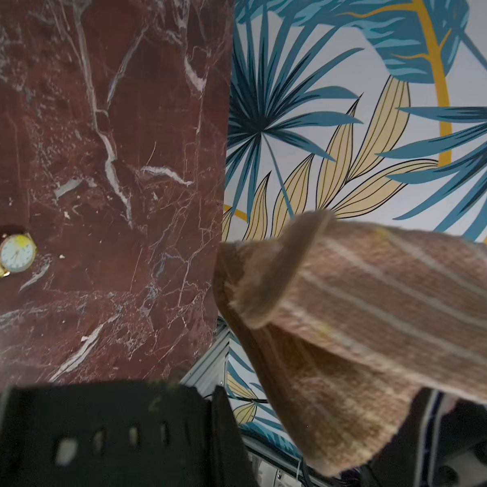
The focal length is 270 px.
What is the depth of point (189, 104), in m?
0.431
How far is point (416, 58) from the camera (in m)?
0.444
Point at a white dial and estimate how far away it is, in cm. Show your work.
Pixel: (18, 252)
Endpoints: (8, 236), (25, 270)
Size in pixels = √((25 - 8)² + (270 - 236)²) = 38 px
Actual size ≈ 3.1 cm
Depth = focal length × actual size / size in pixels = 270 × 3.1 / 38 = 22.0 cm
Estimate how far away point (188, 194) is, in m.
0.465
